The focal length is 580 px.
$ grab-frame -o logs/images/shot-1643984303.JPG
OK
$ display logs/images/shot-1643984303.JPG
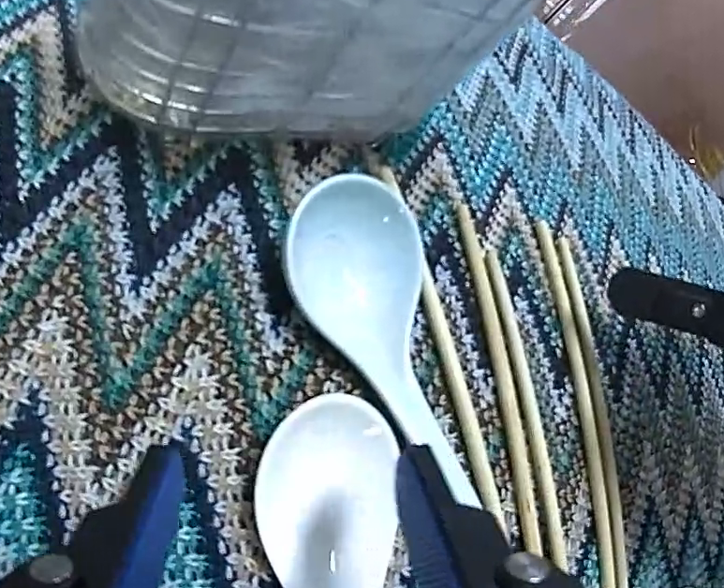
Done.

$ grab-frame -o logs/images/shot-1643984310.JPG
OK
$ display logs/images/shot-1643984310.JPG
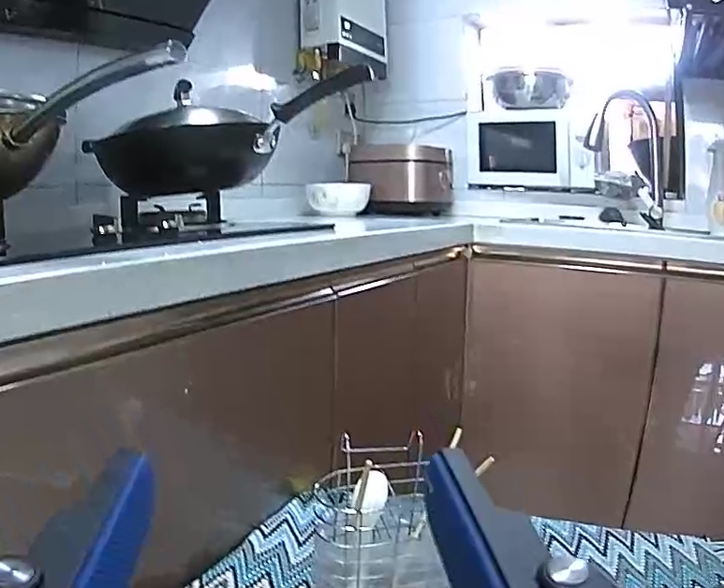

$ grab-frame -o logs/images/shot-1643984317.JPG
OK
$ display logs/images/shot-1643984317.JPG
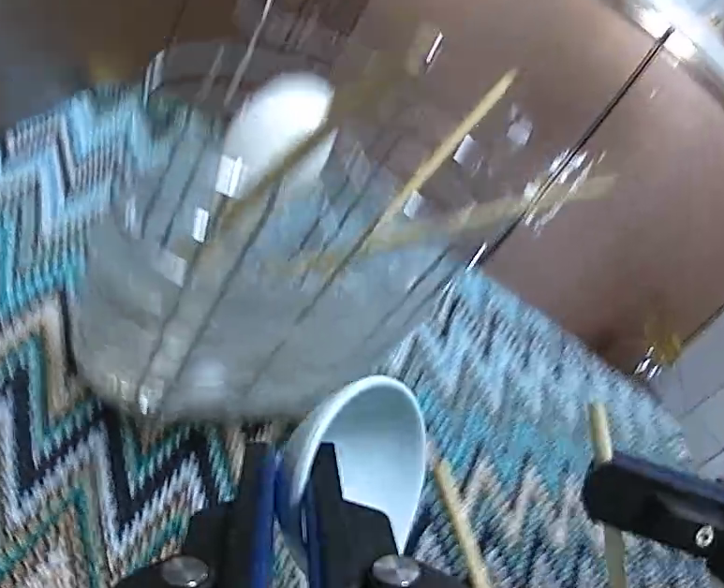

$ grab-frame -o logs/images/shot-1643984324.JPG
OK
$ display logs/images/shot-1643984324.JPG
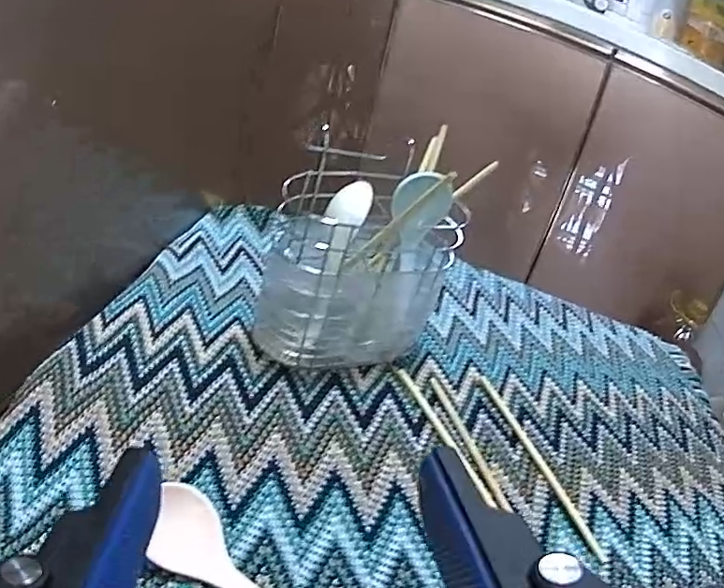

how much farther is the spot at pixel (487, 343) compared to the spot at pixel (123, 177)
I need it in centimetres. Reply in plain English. Close to 11.5 centimetres.
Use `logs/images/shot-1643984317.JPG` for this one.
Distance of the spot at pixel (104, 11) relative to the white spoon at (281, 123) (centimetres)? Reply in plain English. I get 22.3 centimetres.
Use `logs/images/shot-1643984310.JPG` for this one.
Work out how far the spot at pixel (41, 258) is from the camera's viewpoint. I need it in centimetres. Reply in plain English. 48.2 centimetres.
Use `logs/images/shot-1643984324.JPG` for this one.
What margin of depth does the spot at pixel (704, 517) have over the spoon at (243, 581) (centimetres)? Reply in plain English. That's about 12.7 centimetres.
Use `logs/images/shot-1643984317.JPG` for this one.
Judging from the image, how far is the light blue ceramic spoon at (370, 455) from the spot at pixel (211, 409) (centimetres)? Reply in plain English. Just about 12.0 centimetres.
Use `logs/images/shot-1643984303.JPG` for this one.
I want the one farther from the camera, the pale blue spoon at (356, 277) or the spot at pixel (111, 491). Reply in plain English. The pale blue spoon at (356, 277) lies farther out.
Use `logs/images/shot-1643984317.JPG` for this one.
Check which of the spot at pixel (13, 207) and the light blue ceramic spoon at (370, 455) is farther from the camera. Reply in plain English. The spot at pixel (13, 207) is the farther one.
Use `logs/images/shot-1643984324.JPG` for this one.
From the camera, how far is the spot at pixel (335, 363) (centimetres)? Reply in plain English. Around 44.2 centimetres.
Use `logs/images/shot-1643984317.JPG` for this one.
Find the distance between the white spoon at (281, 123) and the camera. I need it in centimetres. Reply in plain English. 18.3 centimetres.
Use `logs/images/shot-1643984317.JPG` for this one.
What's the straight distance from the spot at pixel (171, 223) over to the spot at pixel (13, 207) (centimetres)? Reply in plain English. Looks like 15.3 centimetres.
